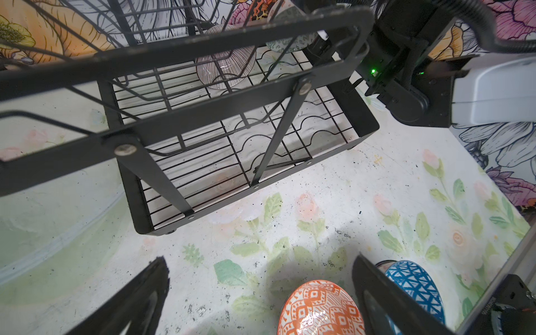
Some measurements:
Operator: Operator question: how far should I jog the arm left/right and up/down to center on the dish rack at (168, 117)?
Robot: Approximately 41 millimeters left and 66 millimeters up.
Operator: What forward distance along the tool axis separates the fingertips from the dish rack at (168, 117)?
Robot: Roughly 23 millimeters.
